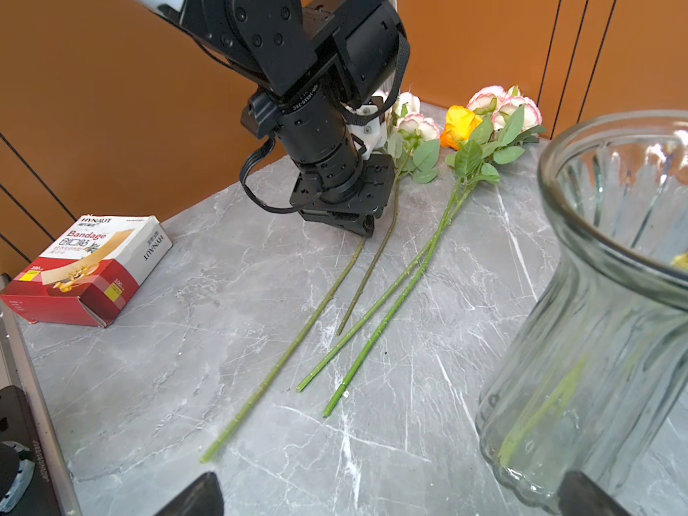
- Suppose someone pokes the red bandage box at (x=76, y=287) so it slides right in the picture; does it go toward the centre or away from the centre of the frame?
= toward the centre
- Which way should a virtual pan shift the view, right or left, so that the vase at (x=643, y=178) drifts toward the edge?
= left
